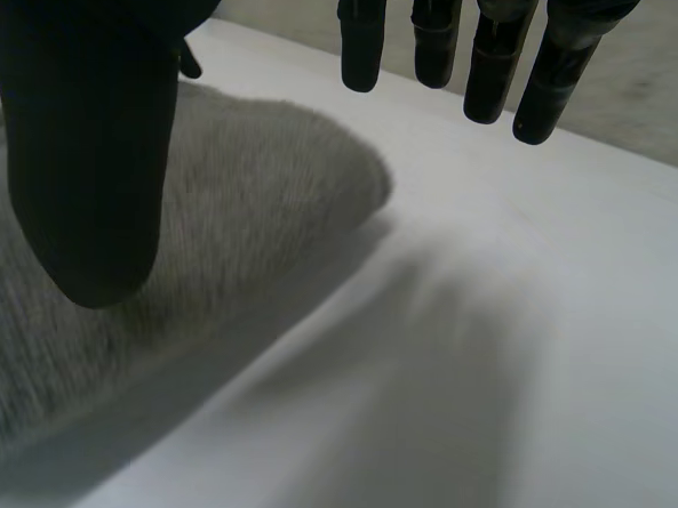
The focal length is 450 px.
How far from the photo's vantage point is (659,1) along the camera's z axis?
0.492m

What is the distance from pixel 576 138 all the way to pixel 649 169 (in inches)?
3.59

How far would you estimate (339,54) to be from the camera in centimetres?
75.6

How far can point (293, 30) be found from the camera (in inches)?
31.49

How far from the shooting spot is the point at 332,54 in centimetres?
76.1

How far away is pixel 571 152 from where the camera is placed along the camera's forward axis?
0.505 m

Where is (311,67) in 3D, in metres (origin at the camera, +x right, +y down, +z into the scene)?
(-0.041, -0.282, 0.675)

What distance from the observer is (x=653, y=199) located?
42.7 cm

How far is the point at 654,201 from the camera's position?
0.425m

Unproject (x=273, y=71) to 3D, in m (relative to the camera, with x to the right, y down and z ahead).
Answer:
(-0.093, -0.262, 0.640)

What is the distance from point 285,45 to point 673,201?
619mm

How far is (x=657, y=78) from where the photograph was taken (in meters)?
0.518

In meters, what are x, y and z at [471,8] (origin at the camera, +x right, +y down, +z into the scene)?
(0.184, -0.342, 0.611)

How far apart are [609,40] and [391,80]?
285mm

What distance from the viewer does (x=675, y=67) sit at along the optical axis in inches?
19.89
